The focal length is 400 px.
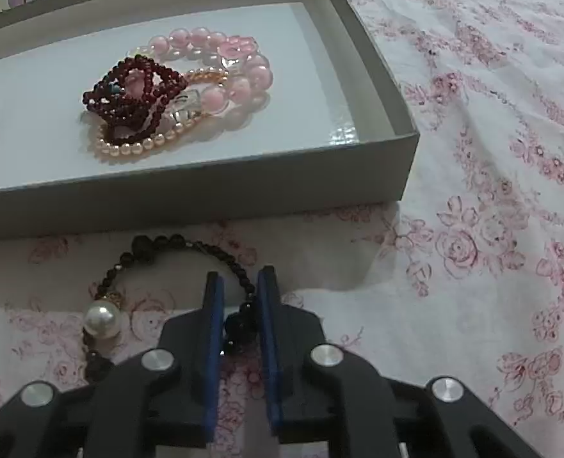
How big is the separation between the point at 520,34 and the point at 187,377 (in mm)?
299

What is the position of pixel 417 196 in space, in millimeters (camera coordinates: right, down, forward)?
(54, -12, 151)

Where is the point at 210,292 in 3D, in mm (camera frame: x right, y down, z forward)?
(-20, 18, 109)

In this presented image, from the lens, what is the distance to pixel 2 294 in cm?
13.1

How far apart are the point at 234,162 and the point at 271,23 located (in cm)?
15.6

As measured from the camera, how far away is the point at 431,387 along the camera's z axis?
0.07 meters

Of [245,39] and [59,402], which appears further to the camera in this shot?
[245,39]

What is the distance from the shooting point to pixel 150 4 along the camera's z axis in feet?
0.80

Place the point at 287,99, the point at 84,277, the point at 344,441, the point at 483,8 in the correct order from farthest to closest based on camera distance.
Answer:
the point at 483,8
the point at 287,99
the point at 84,277
the point at 344,441

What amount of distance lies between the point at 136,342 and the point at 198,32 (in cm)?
17.4

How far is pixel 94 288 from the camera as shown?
0.13 meters

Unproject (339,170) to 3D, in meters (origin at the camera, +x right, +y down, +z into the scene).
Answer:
(0.019, -0.019, 0.128)

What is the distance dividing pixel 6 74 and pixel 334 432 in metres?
0.30

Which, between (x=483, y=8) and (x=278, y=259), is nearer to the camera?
(x=278, y=259)

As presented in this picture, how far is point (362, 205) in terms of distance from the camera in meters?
0.15

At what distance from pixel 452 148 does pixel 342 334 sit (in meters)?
0.10

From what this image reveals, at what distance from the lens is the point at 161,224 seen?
14.4 cm

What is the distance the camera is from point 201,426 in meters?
0.07

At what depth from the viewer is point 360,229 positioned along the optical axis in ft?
0.47

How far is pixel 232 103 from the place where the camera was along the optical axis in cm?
17.5

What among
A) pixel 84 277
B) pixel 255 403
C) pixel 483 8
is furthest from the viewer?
pixel 483 8
